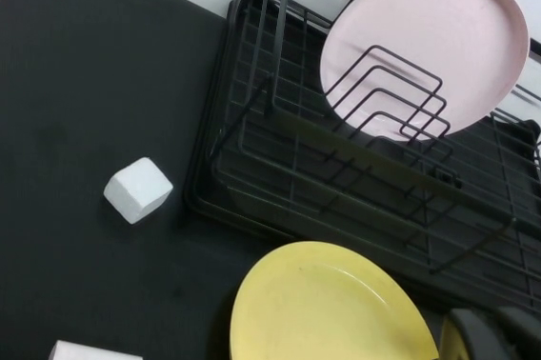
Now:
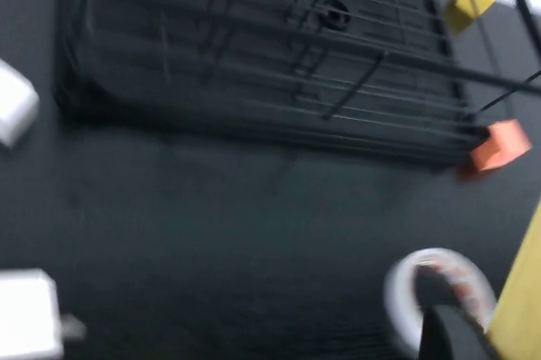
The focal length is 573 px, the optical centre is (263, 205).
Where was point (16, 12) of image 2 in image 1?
[169, 119]
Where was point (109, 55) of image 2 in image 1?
[243, 171]
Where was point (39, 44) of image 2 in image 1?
[183, 149]
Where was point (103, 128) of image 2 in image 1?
[222, 235]
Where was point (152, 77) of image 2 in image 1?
[277, 198]
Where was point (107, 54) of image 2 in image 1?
[242, 169]
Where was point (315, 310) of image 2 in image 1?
out of view
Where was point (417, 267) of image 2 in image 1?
out of view
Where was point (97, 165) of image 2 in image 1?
[210, 268]
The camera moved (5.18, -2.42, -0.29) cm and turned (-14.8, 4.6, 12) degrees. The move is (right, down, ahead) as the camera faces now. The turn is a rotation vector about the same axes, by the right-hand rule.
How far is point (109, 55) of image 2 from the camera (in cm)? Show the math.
Same point in image 1: (243, 171)
Lens distortion: small
Without the rotation = (243, 171) rotated by (14.8, -4.6, -12) degrees = (172, 27)
Shift in x = 172 - 109 = 63 px
Pixels from centre = 172 - 263 = -91 px
Depth = (focal length * move right - pixels from centre * move ahead) / shift = (573 * 5.18 - (-91) * (-0.29)) / 63 = (2968.14 - 26.39) / 63 = 2941.75 / 63 = 46.7 cm
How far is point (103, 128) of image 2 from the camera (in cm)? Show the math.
Same point in image 1: (222, 235)
Lens distortion: small
Without the rotation = (222, 235) rotated by (14.8, -4.6, -12) degrees = (166, 99)
Shift in x = 166 - 103 = 63 px
Pixels from centre = 166 - 263 = -97 px
Depth = (focal length * move right - pixels from centre * move ahead) / shift = (573 * 5.18 - (-97) * (-0.29)) / 63 = (2968.14 - 28.13) / 63 = 2940.01 / 63 = 46.7 cm
